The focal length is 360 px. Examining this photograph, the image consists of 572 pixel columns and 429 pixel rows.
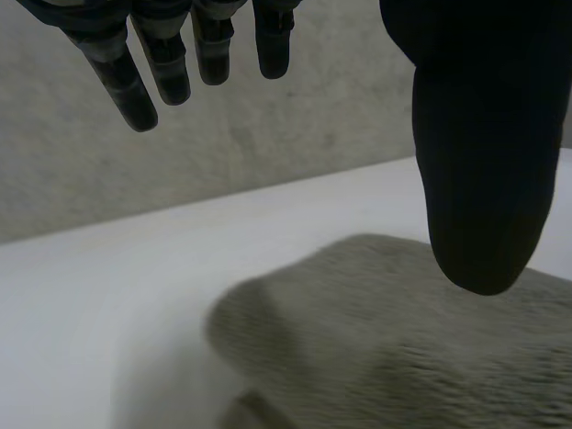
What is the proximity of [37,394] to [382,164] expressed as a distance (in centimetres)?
69.9

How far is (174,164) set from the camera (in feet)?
2.11

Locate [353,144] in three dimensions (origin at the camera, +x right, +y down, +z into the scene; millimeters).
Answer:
(143, -147, 761)

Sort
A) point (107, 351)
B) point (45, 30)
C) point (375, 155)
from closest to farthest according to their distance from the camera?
point (107, 351)
point (45, 30)
point (375, 155)

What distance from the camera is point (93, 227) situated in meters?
0.61

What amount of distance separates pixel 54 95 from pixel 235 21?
1.030ft

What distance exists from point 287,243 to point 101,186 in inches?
14.46

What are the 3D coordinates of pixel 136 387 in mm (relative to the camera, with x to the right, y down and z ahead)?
(-103, 118, 245)

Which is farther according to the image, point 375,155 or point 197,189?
point 375,155

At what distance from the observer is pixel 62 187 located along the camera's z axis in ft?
1.94

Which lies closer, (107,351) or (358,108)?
(107,351)

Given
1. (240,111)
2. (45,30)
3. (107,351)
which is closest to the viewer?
(107,351)

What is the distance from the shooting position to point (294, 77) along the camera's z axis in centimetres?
67.7

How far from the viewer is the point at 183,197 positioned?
663mm

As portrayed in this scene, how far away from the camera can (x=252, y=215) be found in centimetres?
56.1

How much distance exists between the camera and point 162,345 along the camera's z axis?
28.3 centimetres

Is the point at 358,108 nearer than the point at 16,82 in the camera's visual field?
No

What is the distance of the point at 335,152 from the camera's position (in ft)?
2.46

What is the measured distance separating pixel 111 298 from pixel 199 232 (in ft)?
0.56

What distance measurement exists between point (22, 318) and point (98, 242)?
7.42 inches

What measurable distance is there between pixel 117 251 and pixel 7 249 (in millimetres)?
215

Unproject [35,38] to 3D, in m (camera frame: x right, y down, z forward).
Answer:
(-0.366, -0.258, 0.525)
